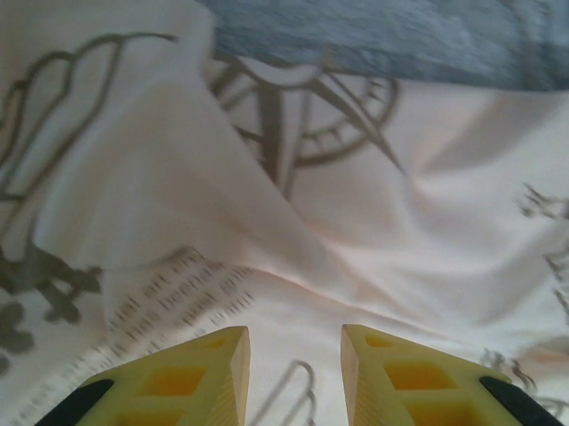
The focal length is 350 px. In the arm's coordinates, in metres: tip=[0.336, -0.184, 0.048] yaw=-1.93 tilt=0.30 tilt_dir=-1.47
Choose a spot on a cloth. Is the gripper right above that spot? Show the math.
Cloth: at (352, 197)
Going straight down, the gripper lands at: (270, 288)
Offset right in the image: about 0.028 m
Offset up in the image: about 0.031 m
Image right, in the arm's axes = (cos(yaw), sin(yaw)) = (cos(-1.93), sin(-1.93)) = (-0.352, -0.936)
Image up, in the arm's axes = (-sin(yaw), cos(yaw)) = (0.936, -0.352)
Move = offset right * image right + offset up * image up = 0.028 * (-0.352, -0.936) + 0.031 * (0.936, -0.352) = (0.019, -0.037) m
Goal = tip + move = (0.336, -0.184) + (0.019, -0.037) = (0.355, -0.221) m
Distance to move = sqrt(0.019^2 + (-0.037)^2) = 0.042 m
Lined up (within 0.02 m)? 0.042 >= 0.02, so no
